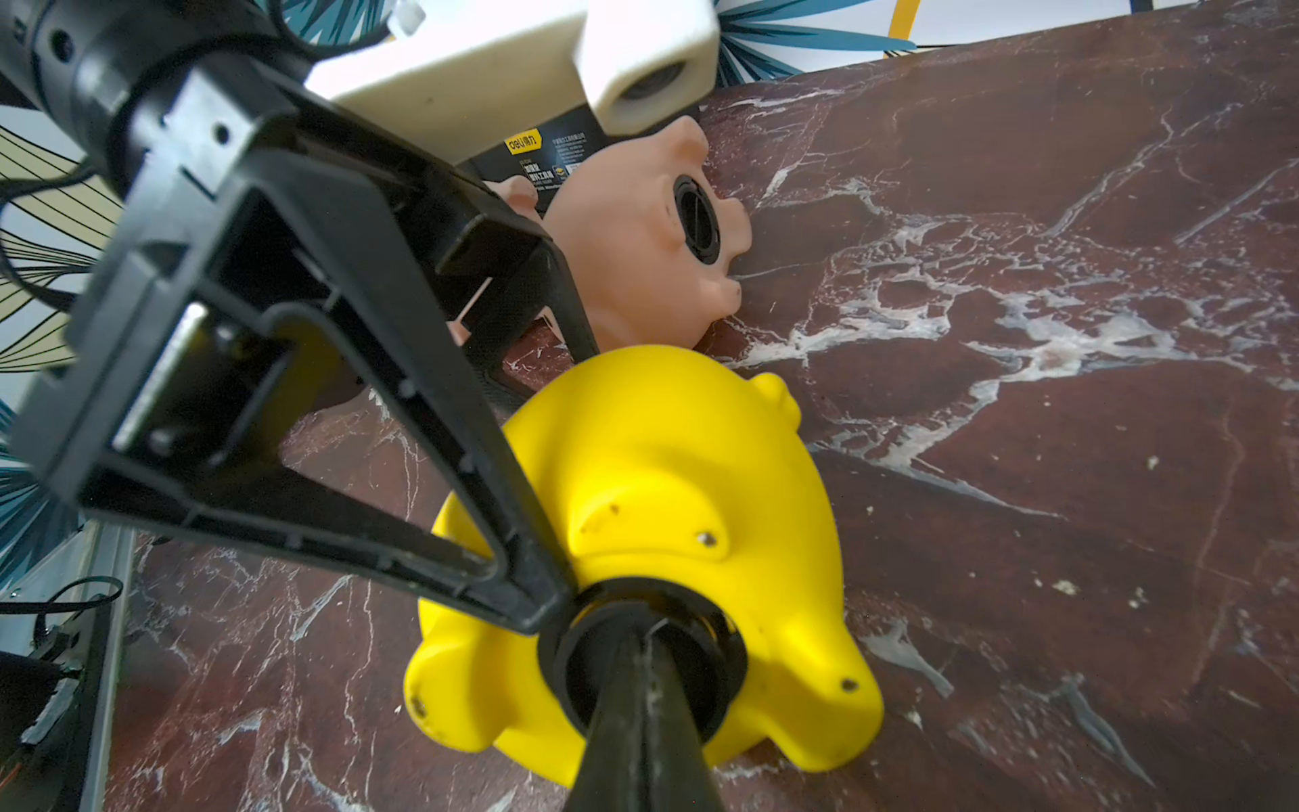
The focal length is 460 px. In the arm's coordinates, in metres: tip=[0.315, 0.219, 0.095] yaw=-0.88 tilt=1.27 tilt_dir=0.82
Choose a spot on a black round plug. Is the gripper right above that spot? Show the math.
Black round plug: pixel (583, 645)
Where the gripper would land: (640, 660)
Gap right in the picture ≈ -0.009 m
Gap up in the picture ≈ 0.001 m
Picture right, in the arm's axes = (cos(yaw), sin(yaw)) = (cos(-0.88), sin(-0.88)) = (0.637, -0.771)
Picture up, in the arm's axes = (-sin(yaw), cos(yaw)) = (0.771, 0.637)
Move = gap right × picture right + gap up × picture up = -0.009 × (0.637, -0.771) + 0.001 × (0.771, 0.637) = (-0.005, 0.008) m
Goal = tip + move = (0.315, 0.219) + (-0.005, 0.008) = (0.310, 0.227) m
Length of the move = √((-0.005)² + 0.008²) = 0.009 m
Lined up (within 0.02 m)? 0.009 < 0.02, so yes
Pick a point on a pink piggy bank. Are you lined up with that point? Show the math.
Pink piggy bank: pixel (631, 252)
Where the gripper would land: (640, 660)
Gap right in the picture ≈ -0.004 m
Gap up in the picture ≈ 0.157 m
Picture right, in the arm's axes = (cos(yaw), sin(yaw)) = (cos(-0.88), sin(-0.88)) = (0.637, -0.771)
Picture up, in the arm's axes = (-sin(yaw), cos(yaw)) = (0.771, 0.637)
Move = gap right × picture right + gap up × picture up = -0.004 × (0.637, -0.771) + 0.157 × (0.771, 0.637) = (0.118, 0.103) m
Goal = tip + move = (0.315, 0.219) + (0.118, 0.103) = (0.433, 0.322) m
Length of the move = √(0.118² + 0.103²) = 0.157 m
Lined up (within 0.02 m)? 0.157 ≥ 0.02, so no
